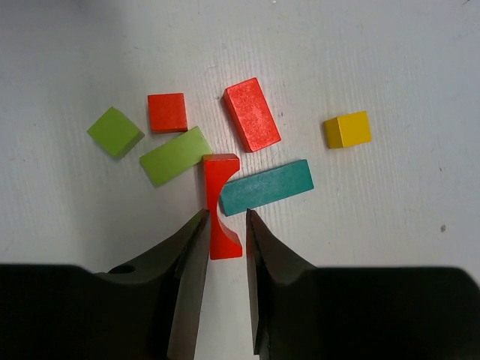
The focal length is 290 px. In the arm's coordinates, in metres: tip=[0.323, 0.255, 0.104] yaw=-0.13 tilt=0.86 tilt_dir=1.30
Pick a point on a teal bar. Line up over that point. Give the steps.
Teal bar: pixel (280, 183)
Going straight down, the gripper lands at: (217, 204)
Gap right in the image ≈ 0.052 m
Gap up in the image ≈ 0.015 m
Image right, in the arm's axes = (cos(yaw), sin(yaw)) = (cos(-0.13), sin(-0.13)) = (0.992, -0.130)
Image up, in the arm's axes = (-sin(yaw), cos(yaw)) = (0.130, 0.992)
Move = gap right × image right + gap up × image up = 0.052 × (0.992, -0.130) + 0.015 × (0.130, 0.992) = (0.054, 0.008) m
Target = tip + move = (0.323, 0.255) + (0.054, 0.008) = (0.377, 0.263) m
Distance to move = √(0.054² + 0.008²) = 0.055 m
Lined up before the move (within 0.02 m)? 0.055 ≥ 0.02, so no
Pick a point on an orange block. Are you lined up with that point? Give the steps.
Orange block: pixel (167, 110)
Going straight down, the gripper lands at: (217, 204)
Gap right in the image ≈ -0.035 m
Gap up in the image ≈ 0.065 m
Image right, in the arm's axes = (cos(yaw), sin(yaw)) = (cos(-0.13), sin(-0.13)) = (0.992, -0.130)
Image up, in the arm's axes = (-sin(yaw), cos(yaw)) = (0.130, 0.992)
Move = gap right × image right + gap up × image up = -0.035 × (0.992, -0.130) + 0.065 × (0.130, 0.992) = (-0.026, 0.069) m
Target = tip + move = (0.323, 0.255) + (-0.026, 0.069) = (0.297, 0.324) m
Distance to move = √((-0.026)² + 0.069²) = 0.074 m
Lined up (within 0.02 m)? 0.074 ≥ 0.02, so no
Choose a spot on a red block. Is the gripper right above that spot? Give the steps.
Red block: pixel (244, 99)
Going straight down, the gripper lands at: (217, 204)
Gap right in the image ≈ 0.019 m
Gap up in the image ≈ 0.075 m
Image right, in the arm's axes = (cos(yaw), sin(yaw)) = (cos(-0.13), sin(-0.13)) = (0.992, -0.130)
Image up, in the arm's axes = (-sin(yaw), cos(yaw)) = (0.130, 0.992)
Move = gap right × image right + gap up × image up = 0.019 × (0.992, -0.130) + 0.075 × (0.130, 0.992) = (0.029, 0.072) m
Target = tip + move = (0.323, 0.255) + (0.029, 0.072) = (0.352, 0.327) m
Distance to move = √(0.029² + 0.072²) = 0.078 m
Lined up (within 0.02 m)? 0.078 ≥ 0.02, so no
